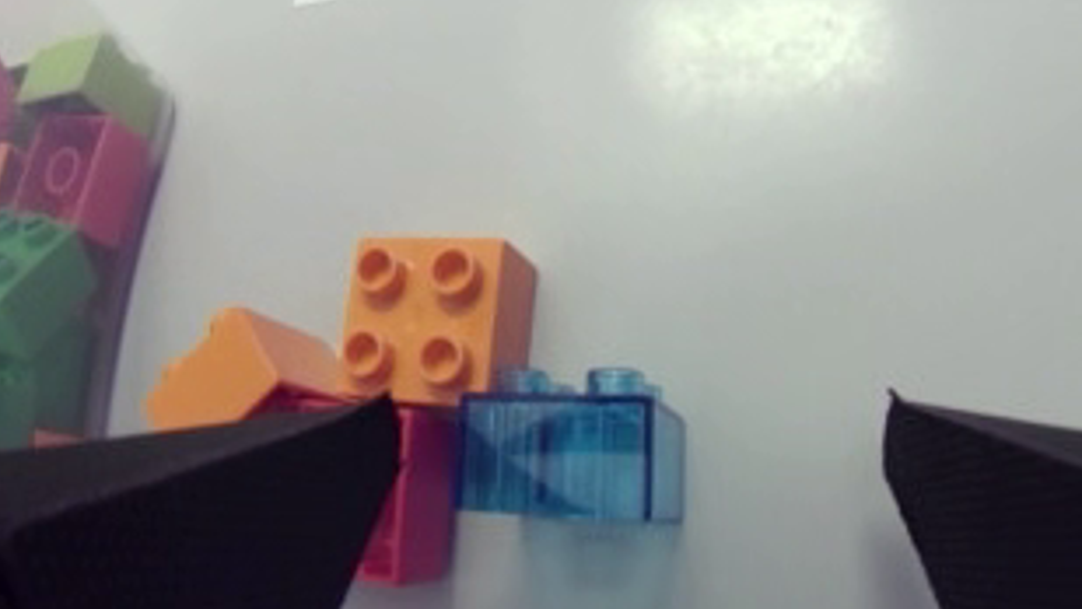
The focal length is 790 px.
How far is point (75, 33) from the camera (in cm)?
15.8
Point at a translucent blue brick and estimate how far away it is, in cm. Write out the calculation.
Pixel: (576, 453)
Opposite edges: (572, 393), (572, 516)
Size in pixels = 516 - 393 = 123 px
Actual size ≈ 1.9 cm
Depth = focal length * actual size / size in pixels = 790 * 1.9 / 123 = 12.2 cm
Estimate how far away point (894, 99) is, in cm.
15.8
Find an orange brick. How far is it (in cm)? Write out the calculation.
Pixel: (442, 288)
Opposite edges: (437, 239), (437, 404)
Size in pixels = 404 - 239 = 165 px
Actual size ≈ 3.0 cm
Depth = focal length * actual size / size in pixels = 790 * 3.0 / 165 = 14.4 cm
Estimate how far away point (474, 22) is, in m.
0.186
